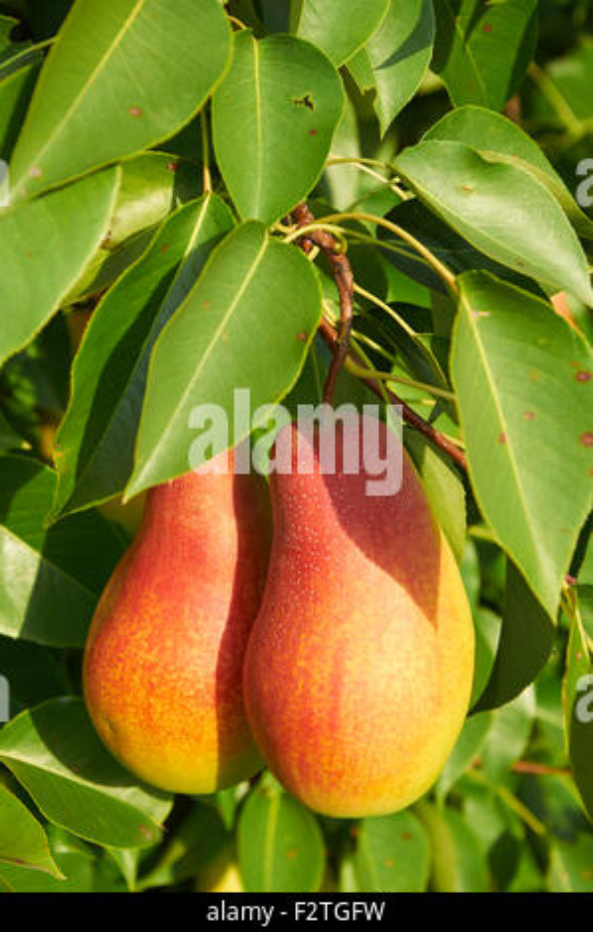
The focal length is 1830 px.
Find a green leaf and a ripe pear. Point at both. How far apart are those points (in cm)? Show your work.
Green leaf: pixel (125, 357), depth ≈ 48.0 cm
Ripe pear: pixel (355, 631), depth ≈ 46.3 cm
Offset in the image plane ≈ 9.2 cm
Depth offset = 48.0 - 46.3 = 1.7 cm
Total distance = √(offset in the image plane² + depth offset²) = √(9.2² + 1.7²) = 9.4 cm
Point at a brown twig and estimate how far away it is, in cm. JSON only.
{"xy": [346, 334], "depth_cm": 48.6}
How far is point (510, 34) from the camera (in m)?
0.595
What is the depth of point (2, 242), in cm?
44.7
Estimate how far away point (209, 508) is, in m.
0.505
